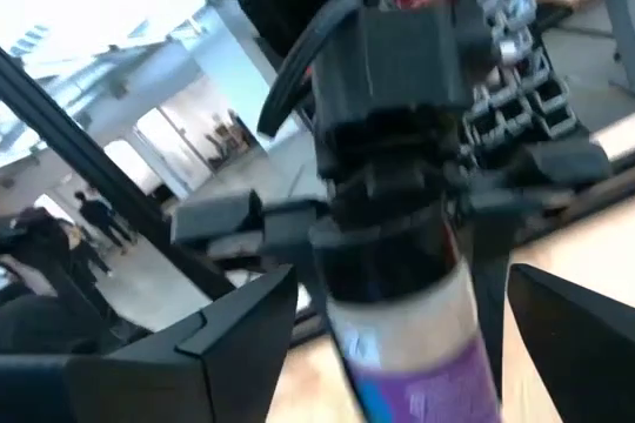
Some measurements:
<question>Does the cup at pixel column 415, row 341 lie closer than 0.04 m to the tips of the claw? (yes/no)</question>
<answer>yes</answer>
